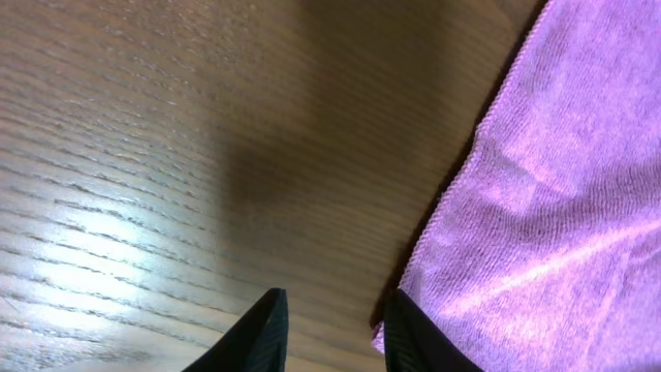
> How far ahead, along the approach direction, is the purple cloth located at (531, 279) from the gripper fingers?
About 7 cm
> Is the purple cloth to the gripper's left or to its right?
Right
